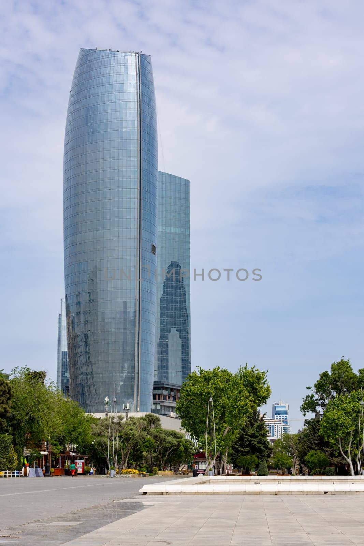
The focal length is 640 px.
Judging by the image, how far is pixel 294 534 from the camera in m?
12.1

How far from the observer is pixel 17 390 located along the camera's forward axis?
70688 mm

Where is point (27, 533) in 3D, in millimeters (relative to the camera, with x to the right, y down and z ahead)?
(-2952, 4975, 12219)

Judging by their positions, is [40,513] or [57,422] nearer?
[40,513]

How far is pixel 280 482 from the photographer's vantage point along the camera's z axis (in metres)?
42.1

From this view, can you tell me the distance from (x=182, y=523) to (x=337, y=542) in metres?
4.56

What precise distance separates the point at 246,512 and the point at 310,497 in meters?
9.31

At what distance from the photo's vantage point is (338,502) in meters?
22.5

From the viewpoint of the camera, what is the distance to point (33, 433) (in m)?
73.2

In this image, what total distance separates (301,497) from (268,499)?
6.20 ft

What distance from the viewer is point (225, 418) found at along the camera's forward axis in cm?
7912

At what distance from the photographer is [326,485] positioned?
30.0 m

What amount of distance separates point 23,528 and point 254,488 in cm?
1806

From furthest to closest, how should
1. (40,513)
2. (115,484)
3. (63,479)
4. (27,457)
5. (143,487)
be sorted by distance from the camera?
(27,457) > (63,479) > (115,484) > (143,487) > (40,513)

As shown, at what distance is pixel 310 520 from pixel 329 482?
3321 centimetres

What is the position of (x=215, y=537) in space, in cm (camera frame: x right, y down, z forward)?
(62, 494, 1195)

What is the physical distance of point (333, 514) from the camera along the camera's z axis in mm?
17219

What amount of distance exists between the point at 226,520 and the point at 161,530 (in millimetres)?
2925

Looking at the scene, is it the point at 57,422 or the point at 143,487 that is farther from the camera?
the point at 57,422

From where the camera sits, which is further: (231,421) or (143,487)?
(231,421)

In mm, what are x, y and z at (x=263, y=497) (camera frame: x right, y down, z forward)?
(3359, 9256, 26359)

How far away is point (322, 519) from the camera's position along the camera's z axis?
50.8 ft

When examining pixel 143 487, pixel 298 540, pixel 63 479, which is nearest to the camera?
pixel 298 540
